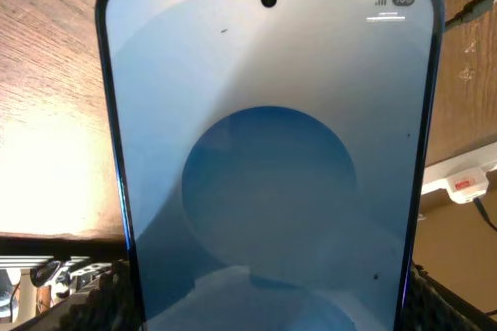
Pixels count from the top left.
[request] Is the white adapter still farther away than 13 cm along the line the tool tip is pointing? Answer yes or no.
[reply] yes
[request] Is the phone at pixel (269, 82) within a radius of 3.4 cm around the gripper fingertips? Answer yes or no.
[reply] no
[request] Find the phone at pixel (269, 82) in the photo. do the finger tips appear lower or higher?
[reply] lower
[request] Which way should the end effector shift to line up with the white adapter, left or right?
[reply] right
